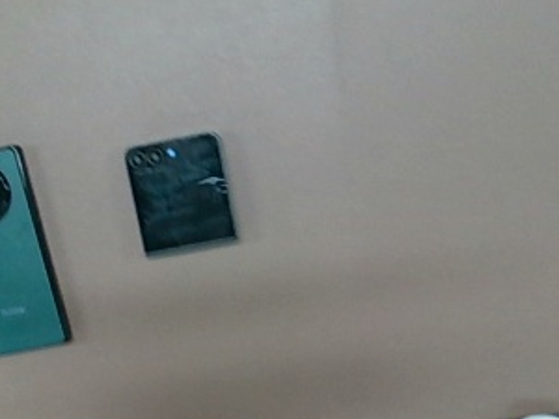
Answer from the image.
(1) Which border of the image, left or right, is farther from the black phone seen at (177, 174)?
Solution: Right
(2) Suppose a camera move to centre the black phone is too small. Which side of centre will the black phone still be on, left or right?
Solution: Left
